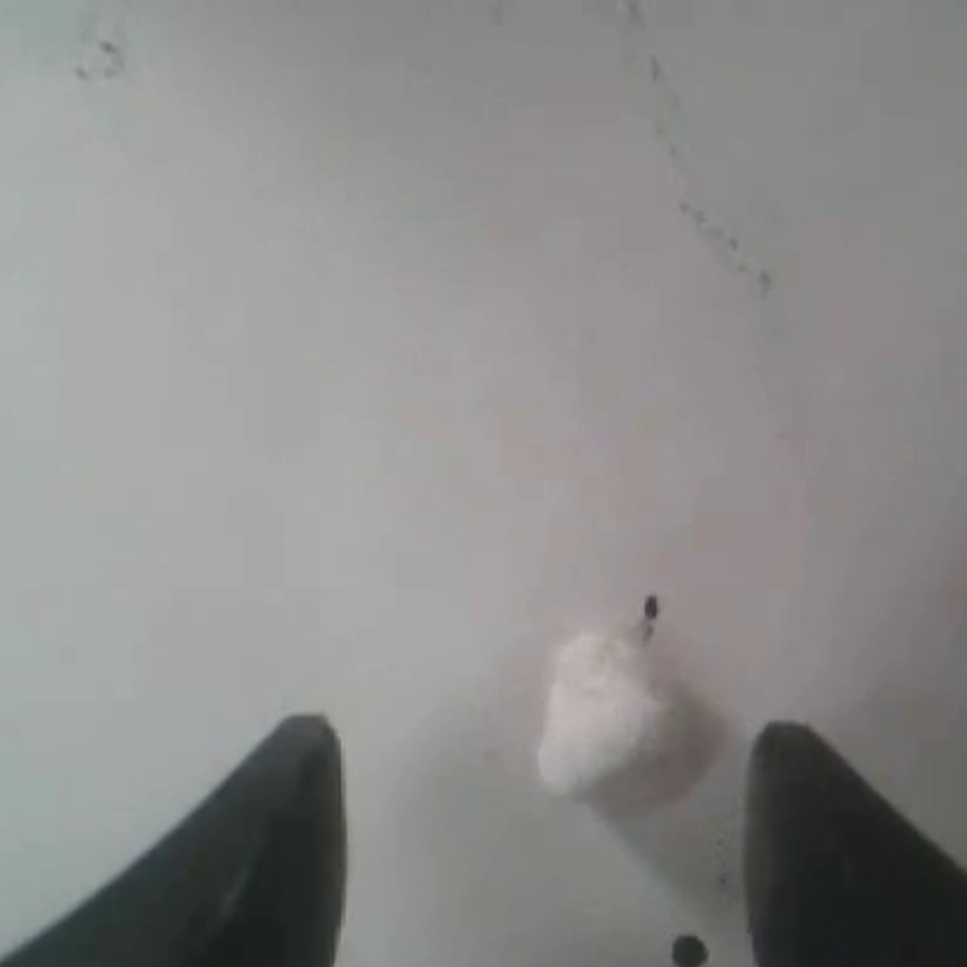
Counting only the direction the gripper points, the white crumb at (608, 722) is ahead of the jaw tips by 2 cm.
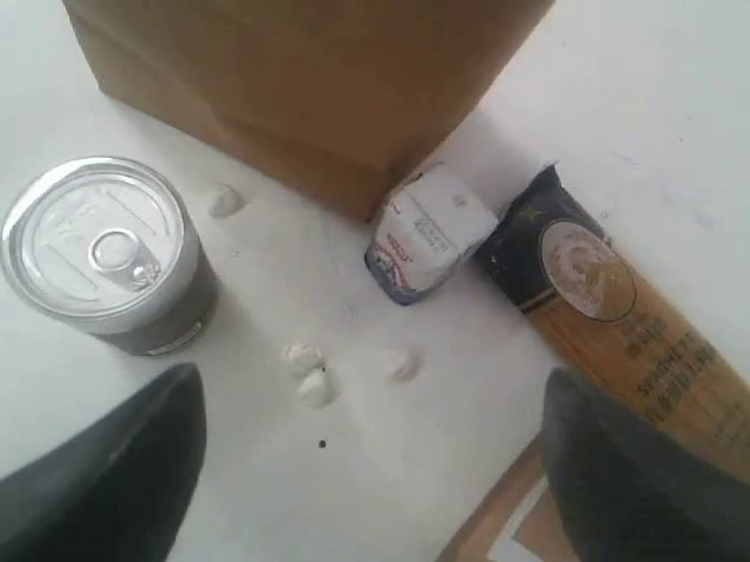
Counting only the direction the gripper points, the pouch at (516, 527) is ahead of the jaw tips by 12 cm.
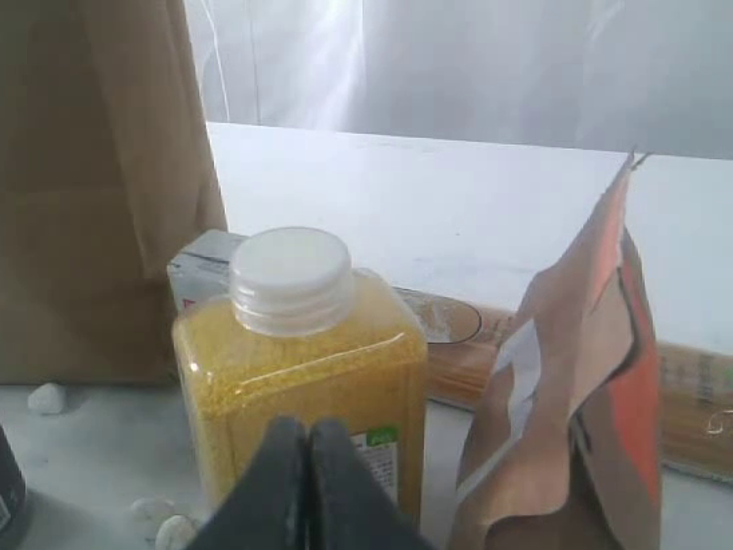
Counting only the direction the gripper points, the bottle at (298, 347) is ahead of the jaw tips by 9 cm.
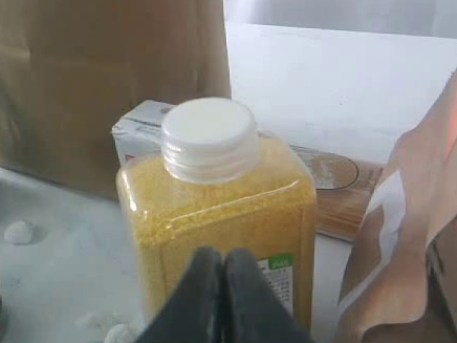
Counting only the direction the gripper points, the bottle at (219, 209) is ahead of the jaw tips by 9 cm.
